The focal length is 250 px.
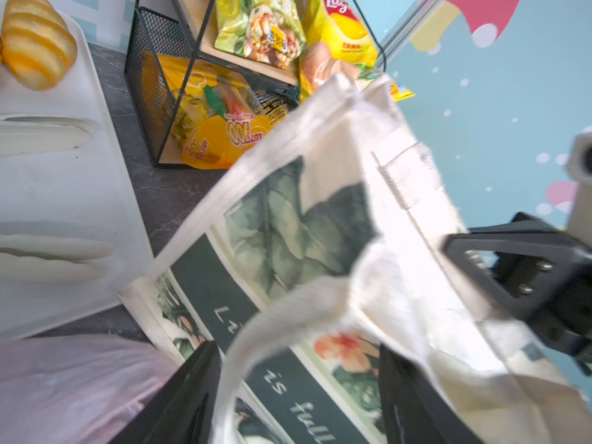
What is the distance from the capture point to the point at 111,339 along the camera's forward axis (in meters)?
0.207

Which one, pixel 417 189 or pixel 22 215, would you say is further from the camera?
pixel 22 215

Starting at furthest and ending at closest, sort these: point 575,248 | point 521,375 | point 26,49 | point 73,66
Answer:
point 73,66
point 26,49
point 521,375
point 575,248

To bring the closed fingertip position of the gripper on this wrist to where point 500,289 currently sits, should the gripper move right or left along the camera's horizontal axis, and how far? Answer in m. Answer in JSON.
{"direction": "right", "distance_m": 0.162}

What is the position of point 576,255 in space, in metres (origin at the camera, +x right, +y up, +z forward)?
(0.190, -0.021, 0.168)

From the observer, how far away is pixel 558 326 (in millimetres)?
177

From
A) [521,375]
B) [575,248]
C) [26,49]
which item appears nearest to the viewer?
[575,248]

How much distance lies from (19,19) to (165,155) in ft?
0.612

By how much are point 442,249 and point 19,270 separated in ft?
1.083

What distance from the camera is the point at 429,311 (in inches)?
8.43

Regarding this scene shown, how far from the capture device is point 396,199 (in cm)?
19.3

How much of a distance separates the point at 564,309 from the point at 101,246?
0.373 meters

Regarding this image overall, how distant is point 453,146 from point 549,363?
488 millimetres

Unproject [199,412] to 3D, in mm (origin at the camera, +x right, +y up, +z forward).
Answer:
(-31, -57, 82)

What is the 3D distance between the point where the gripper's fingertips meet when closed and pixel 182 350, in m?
0.155

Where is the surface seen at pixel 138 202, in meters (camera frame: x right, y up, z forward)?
(-0.185, 0.022, 0.290)

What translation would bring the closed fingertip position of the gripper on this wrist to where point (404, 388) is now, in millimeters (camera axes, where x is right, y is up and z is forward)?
(32, 3, -22)

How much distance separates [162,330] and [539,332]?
0.297 m

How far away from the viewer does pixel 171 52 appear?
333 millimetres

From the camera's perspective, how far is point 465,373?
21.6 cm

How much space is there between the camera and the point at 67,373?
0.185 m

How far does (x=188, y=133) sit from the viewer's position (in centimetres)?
30.6

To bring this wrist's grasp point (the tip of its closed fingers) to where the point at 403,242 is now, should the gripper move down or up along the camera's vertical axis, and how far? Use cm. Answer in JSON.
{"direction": "up", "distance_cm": 3.2}

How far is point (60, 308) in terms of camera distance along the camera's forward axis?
0.209 meters

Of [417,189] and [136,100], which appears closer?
[417,189]

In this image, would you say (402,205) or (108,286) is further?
(108,286)

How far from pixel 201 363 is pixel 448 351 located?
22.0cm
